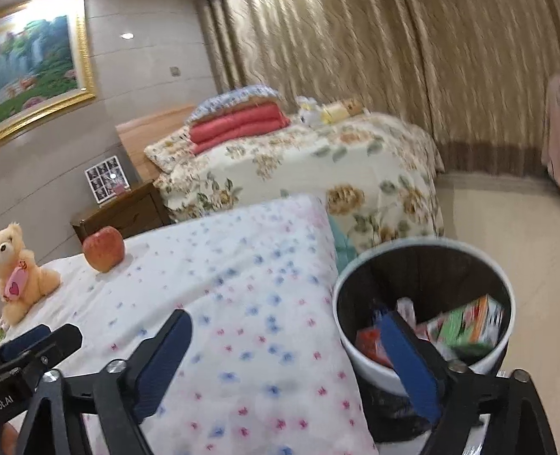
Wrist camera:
The point at x=351, y=310 lies at roughly 0.28 m from the camera.
In terms of distance to the camera, between the point at x=444, y=61 and the point at x=351, y=70 the larger belongs to the point at x=351, y=70.
The z-distance from the camera to the point at x=121, y=180 is 1.41 m.
The point at x=98, y=56 appears at a camera distance of 1.25 m.
The point at x=269, y=103 lies at roughly 1.39 m from the camera.
